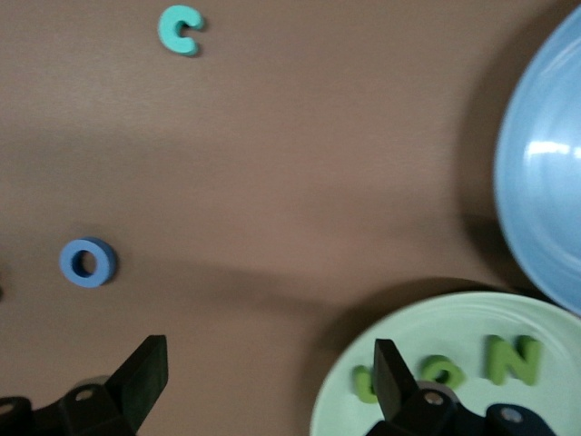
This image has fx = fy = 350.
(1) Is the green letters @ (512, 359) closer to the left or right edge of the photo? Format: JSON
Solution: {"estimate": "right"}
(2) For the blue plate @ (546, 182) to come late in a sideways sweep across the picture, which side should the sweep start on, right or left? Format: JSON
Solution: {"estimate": "left"}
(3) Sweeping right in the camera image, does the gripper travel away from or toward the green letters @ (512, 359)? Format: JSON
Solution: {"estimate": "toward"}
